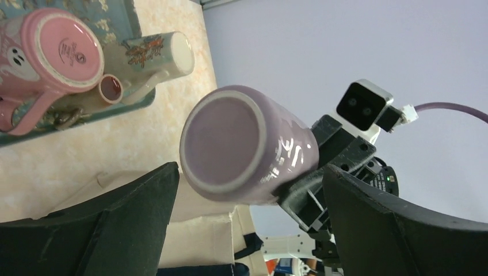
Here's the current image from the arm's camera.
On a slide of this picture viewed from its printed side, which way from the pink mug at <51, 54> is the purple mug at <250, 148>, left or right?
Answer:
Right
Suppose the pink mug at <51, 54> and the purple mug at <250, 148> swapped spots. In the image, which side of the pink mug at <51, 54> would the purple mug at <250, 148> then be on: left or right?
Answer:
Left
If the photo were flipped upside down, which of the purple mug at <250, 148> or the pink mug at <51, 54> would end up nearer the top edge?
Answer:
The purple mug
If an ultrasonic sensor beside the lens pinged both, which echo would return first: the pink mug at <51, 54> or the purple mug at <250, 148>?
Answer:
The purple mug
